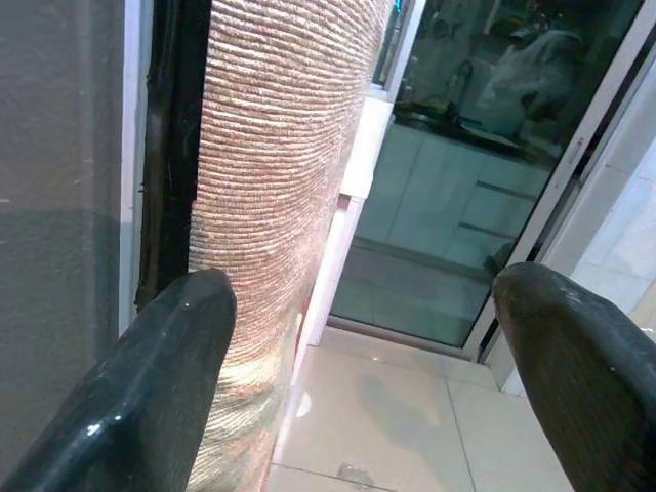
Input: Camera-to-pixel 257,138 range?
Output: I'd say 99 mm.
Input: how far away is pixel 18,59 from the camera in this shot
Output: Roughly 82 mm from the viewpoint.
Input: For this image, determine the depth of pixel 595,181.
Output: 1166 mm from the camera.
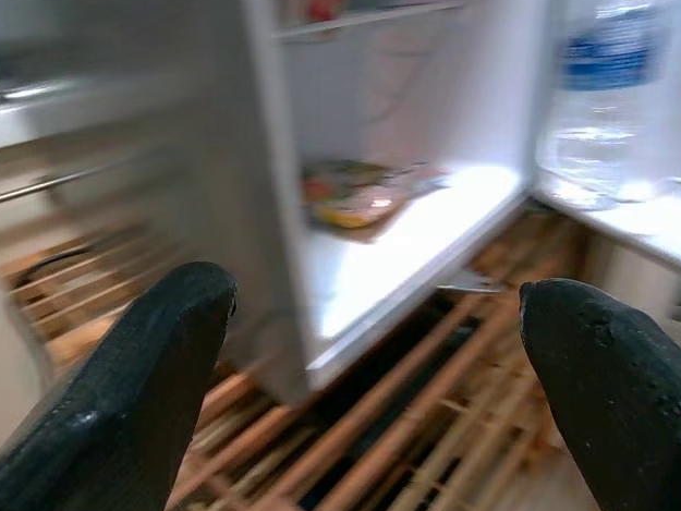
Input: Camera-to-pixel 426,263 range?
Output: I'd say 413 mm.
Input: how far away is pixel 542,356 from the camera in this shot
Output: Roughly 93 mm from the viewpoint.
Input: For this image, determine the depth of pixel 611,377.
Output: 72 mm from the camera.
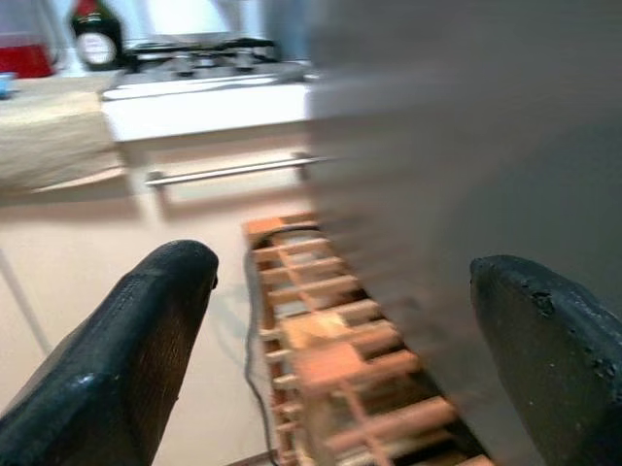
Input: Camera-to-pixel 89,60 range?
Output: I'd say 790 mm.
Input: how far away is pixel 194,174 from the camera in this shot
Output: Roughly 472 mm from the viewpoint.
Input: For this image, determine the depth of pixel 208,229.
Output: 520 mm from the camera.
